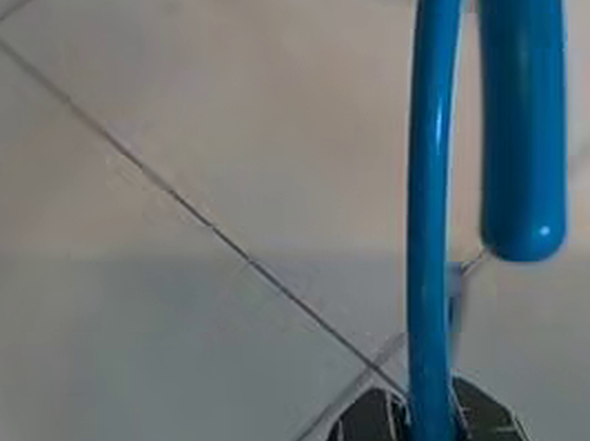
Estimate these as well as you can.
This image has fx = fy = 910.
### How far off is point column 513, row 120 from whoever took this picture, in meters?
~0.070 meters.

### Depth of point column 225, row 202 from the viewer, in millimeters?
~899 millimeters.

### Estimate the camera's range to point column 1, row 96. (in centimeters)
~97.9 centimeters.

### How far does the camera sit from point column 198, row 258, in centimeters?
~87.1 centimeters.

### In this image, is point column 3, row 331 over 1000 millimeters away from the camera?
No.

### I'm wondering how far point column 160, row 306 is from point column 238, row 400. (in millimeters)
~118 millimeters.

